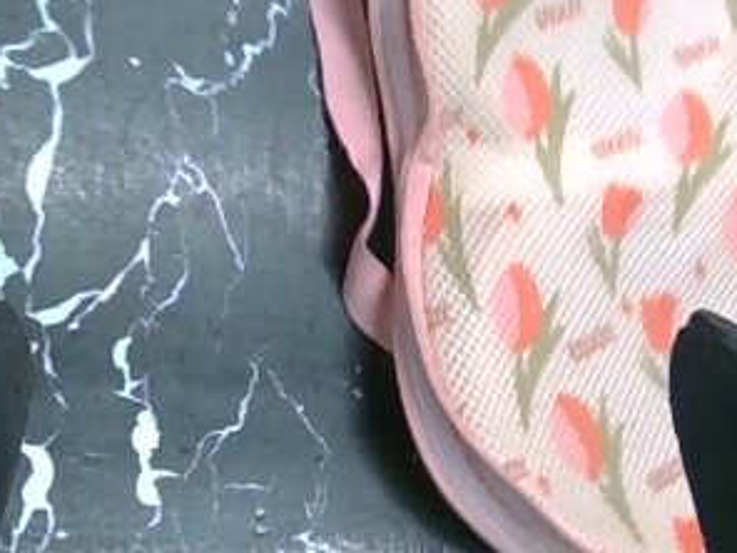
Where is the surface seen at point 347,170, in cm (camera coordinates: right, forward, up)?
(-0.7, 37.1, 3.7)

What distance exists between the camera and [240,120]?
0.355m

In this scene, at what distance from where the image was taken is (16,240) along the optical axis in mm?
322

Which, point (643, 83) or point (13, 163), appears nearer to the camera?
point (13, 163)

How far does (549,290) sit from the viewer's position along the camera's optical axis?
0.374m

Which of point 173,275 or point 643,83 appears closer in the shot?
point 173,275

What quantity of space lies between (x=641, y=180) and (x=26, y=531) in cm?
23.9

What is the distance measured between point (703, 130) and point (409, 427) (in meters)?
0.156

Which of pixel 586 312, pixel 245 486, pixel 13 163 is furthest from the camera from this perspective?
pixel 586 312

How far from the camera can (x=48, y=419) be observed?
1.062ft

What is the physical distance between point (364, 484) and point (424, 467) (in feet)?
0.076

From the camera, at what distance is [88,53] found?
0.334m

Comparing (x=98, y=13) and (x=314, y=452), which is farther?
(x=314, y=452)

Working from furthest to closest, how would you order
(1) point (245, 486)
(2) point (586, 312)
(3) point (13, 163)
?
1. (2) point (586, 312)
2. (1) point (245, 486)
3. (3) point (13, 163)

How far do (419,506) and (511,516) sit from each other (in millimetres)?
39

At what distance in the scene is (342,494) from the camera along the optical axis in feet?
1.191

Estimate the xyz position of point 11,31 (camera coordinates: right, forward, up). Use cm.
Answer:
(-10.9, 32.4, 7.5)

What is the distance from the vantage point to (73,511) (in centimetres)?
32.5

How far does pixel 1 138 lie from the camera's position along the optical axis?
1.055ft

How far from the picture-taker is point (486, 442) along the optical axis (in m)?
0.343

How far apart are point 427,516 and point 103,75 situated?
183 mm

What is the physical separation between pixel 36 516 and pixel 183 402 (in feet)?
0.179

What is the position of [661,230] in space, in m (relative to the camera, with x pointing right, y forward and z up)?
(0.107, 0.396, 0.017)
